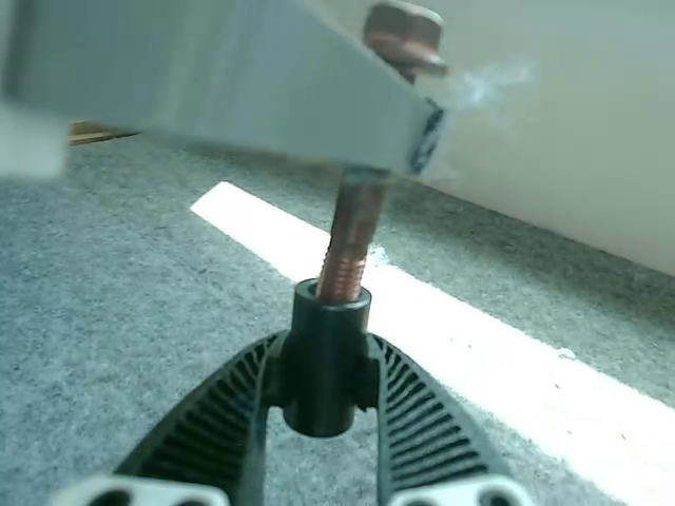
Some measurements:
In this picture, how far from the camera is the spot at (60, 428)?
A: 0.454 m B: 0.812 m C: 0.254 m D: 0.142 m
C

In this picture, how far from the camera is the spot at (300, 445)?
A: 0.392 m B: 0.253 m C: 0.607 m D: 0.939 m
B

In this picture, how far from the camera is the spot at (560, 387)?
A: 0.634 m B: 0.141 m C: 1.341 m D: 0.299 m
D

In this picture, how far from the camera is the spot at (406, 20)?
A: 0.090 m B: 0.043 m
A

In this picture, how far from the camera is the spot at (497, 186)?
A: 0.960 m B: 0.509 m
B

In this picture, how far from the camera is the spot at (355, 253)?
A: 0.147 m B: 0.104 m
B

